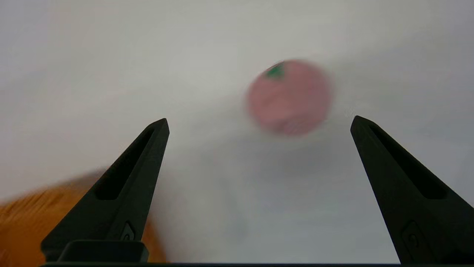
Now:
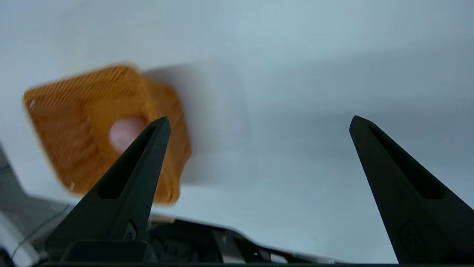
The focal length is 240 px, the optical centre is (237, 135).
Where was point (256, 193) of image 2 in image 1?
out of view
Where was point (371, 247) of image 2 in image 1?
out of view
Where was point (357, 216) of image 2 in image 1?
out of view
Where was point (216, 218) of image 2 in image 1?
out of view
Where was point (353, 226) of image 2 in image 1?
out of view
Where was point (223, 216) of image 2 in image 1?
out of view
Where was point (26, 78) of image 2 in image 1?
out of view
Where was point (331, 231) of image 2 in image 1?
out of view
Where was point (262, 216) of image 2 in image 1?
out of view
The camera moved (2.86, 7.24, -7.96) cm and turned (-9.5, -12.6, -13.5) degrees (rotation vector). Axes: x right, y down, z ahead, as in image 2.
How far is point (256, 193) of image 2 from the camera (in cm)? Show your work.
In image 1: out of view, so can't triangulate
Estimated depth ≈ 36.5 cm
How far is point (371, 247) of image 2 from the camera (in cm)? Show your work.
In image 1: out of view, so can't triangulate
Estimated depth ≈ 31.4 cm
